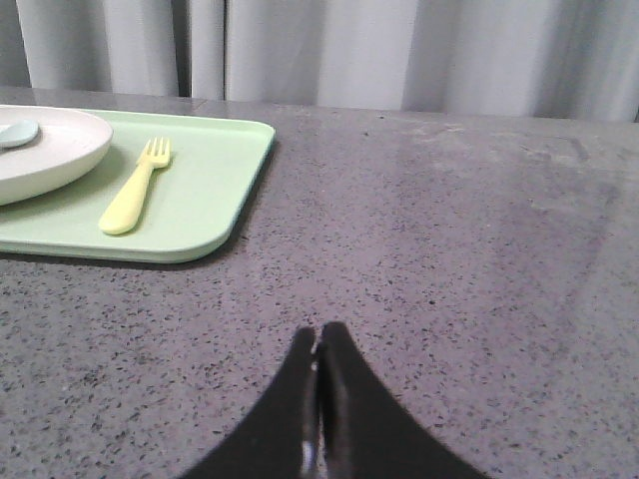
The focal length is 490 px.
The range from the camera to point (430, 444) is 7 centimeters.
The range from the camera to point (327, 322) is 24 centimeters.
The range from the camera to point (285, 252) is 30 centimeters.
The range from the camera to point (323, 121) is 56 centimeters.
The range from the camera to point (258, 133) is 49 centimeters.
The range from the camera to point (19, 359) is 21 centimeters.
Point (535, 394) appears at a camera distance of 20 centimeters.
